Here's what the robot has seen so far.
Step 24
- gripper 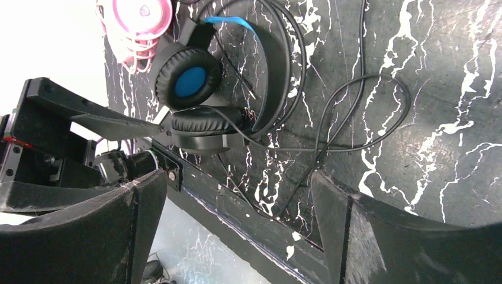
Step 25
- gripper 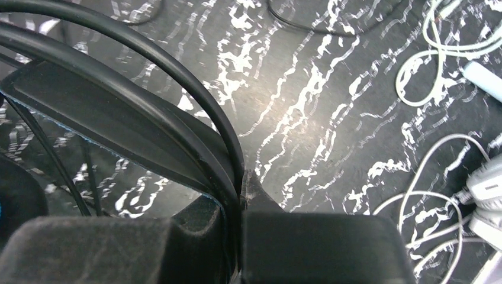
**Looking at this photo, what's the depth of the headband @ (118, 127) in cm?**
Approximately 8.7 cm.

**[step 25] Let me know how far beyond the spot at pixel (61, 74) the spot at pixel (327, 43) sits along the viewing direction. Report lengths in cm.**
26.8 cm, approximately.

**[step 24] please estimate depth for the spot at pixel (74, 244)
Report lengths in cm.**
About 7.0 cm.

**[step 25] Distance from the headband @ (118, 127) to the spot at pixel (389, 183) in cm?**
It's about 39.1 cm.

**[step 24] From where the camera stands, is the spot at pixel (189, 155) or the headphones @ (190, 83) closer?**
The headphones @ (190, 83), by the look of it.

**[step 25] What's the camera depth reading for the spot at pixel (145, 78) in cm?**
33.8 cm or so.

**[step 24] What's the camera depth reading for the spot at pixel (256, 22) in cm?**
I'd estimate 33.4 cm.

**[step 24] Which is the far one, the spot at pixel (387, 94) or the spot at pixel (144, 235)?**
It would be the spot at pixel (387, 94).

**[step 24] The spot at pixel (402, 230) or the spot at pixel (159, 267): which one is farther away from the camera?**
That would be the spot at pixel (159, 267).

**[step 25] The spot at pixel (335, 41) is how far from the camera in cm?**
It's 35.2 cm away.

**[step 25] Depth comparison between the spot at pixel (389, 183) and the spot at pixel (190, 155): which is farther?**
That would be the spot at pixel (389, 183).

